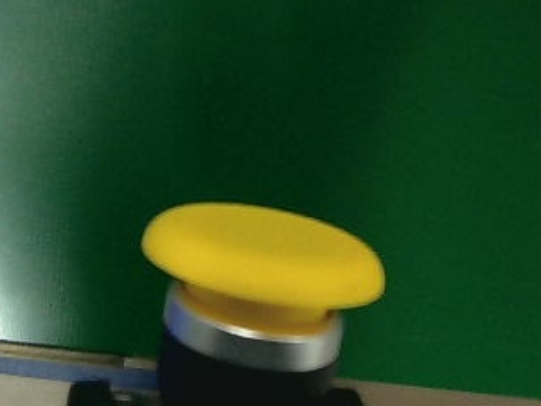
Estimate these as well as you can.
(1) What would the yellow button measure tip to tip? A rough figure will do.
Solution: close to 4 centimeters
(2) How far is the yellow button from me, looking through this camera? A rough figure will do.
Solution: That's 15 centimeters.
